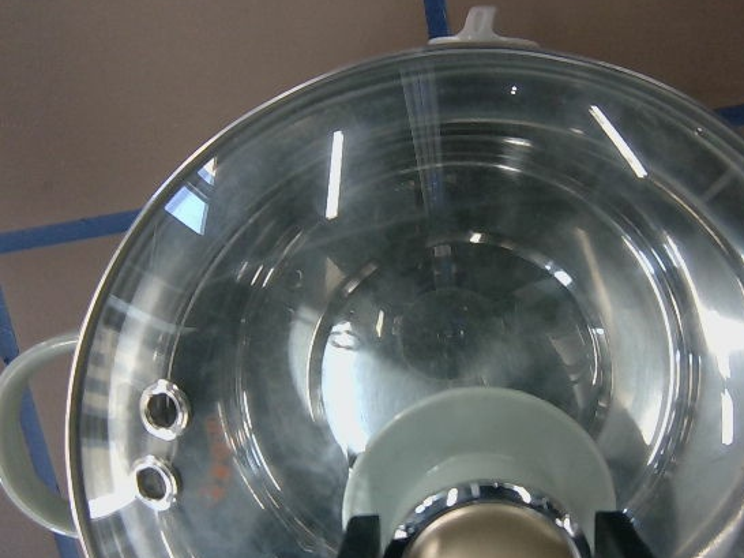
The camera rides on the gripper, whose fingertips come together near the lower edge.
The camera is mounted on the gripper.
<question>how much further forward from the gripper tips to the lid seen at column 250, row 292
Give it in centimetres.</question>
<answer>about 6.4 cm</answer>
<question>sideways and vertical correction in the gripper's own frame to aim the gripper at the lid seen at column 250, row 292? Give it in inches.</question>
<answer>left 3.1 in, up 2.4 in</answer>
